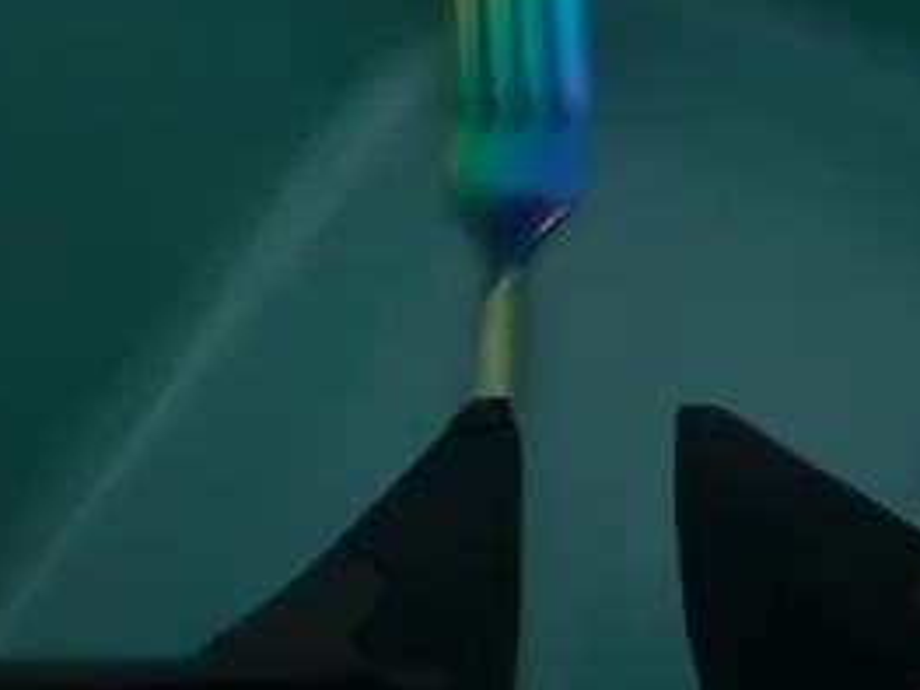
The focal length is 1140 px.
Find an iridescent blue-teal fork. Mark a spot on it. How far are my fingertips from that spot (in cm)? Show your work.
Where the fingertips would meet: pixel (627, 469), depth: about 11.0 cm
Iridescent blue-teal fork: pixel (515, 50), depth: about 17.5 cm
Forward = object depth - fingertip depth = 17.5 - 11.0 = 6.5 cm
Right of the fingertips: about -1.1 cm
Down from the fingertips: about -5.3 cm
Total distance = sqrt(forward^2 + right^2 + down^2) = sqrt(6.5^2 + (-1.1)^2 + (-5.3)^2) = 8.5 cm
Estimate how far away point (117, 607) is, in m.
0.165
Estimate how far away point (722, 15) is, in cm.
18.7
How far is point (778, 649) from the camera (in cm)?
7.8
